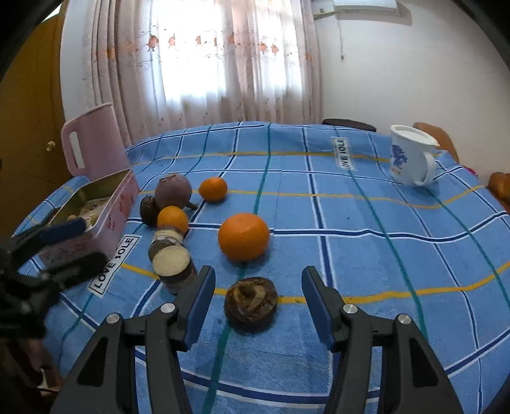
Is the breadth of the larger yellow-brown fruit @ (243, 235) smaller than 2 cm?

No.

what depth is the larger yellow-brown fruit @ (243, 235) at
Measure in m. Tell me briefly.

The distance between the lens and the larger yellow-brown fruit @ (243, 235) is 0.164 m.

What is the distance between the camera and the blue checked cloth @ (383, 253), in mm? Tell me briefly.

The blue checked cloth @ (383, 253) has a depth from the camera of 161 mm.

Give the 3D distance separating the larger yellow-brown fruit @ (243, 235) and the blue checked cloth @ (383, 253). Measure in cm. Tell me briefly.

The distance from the larger yellow-brown fruit @ (243, 235) to the blue checked cloth @ (383, 253) is 13.7 cm.

